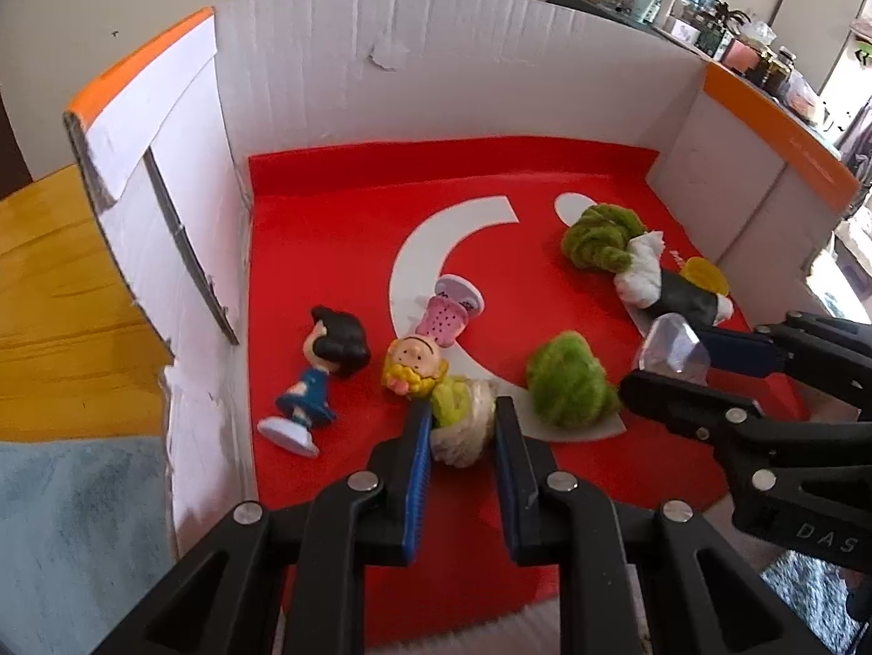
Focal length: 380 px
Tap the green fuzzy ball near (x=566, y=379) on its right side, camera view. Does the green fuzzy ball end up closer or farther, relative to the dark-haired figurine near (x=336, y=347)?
Closer
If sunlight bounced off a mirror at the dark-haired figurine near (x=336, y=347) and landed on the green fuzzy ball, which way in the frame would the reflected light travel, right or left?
Right
